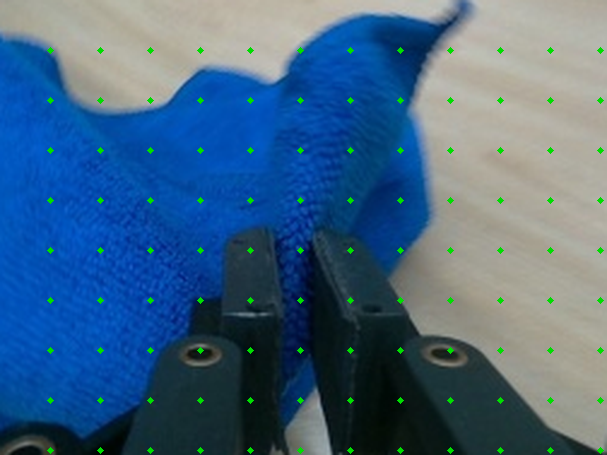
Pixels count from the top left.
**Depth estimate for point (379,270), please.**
I'd estimate 3.5 inches.

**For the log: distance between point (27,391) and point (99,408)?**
It's about 0.8 inches.

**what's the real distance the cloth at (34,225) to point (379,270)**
They're about 3.6 inches apart.

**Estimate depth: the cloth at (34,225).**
Somewhere near 5.0 inches.

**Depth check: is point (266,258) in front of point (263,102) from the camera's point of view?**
yes

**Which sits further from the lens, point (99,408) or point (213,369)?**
Point (99,408), I'd say.

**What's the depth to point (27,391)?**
Its depth is about 4.4 inches.

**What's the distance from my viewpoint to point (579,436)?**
The depth is 5.7 inches.

